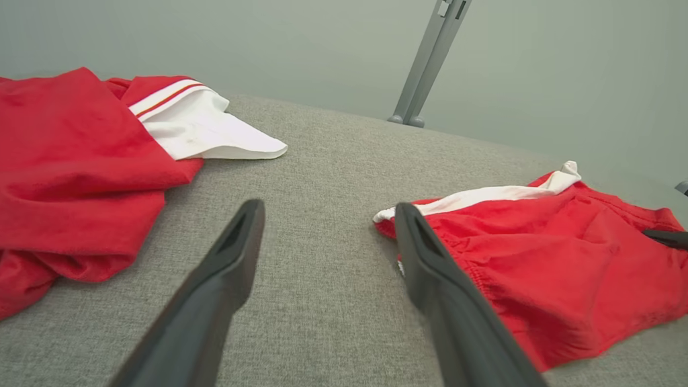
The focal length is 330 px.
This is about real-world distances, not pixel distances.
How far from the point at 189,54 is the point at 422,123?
1.733 feet

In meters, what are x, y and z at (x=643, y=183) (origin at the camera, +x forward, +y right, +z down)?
(0.523, 0.466, -0.016)

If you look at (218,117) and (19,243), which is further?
(218,117)

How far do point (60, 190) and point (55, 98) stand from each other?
93 mm

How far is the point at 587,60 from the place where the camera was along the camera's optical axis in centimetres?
73.3

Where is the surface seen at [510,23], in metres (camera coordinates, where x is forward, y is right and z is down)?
(0.670, 0.335, -0.342)

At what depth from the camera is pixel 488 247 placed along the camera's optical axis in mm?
232

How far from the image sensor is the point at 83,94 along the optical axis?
0.674 feet

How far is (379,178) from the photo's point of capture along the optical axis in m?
0.308

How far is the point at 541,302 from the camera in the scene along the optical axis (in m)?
0.204

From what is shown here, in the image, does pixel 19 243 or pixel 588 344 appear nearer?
pixel 19 243

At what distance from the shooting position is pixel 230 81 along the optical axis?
66.7cm

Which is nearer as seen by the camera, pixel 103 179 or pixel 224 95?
pixel 103 179

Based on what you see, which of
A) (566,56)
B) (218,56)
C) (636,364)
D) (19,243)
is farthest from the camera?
(566,56)

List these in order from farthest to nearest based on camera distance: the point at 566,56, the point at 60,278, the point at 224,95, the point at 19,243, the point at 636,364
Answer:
the point at 566,56 > the point at 224,95 > the point at 636,364 > the point at 60,278 > the point at 19,243

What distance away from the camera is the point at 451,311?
2.83 inches

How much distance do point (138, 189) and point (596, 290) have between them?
1.019ft

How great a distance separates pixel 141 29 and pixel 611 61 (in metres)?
0.987

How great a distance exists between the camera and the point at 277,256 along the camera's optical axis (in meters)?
0.211

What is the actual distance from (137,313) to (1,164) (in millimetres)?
113

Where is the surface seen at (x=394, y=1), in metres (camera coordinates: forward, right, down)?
(0.612, 0.093, -0.360)

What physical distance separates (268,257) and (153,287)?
0.225ft

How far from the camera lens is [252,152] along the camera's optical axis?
0.263 m
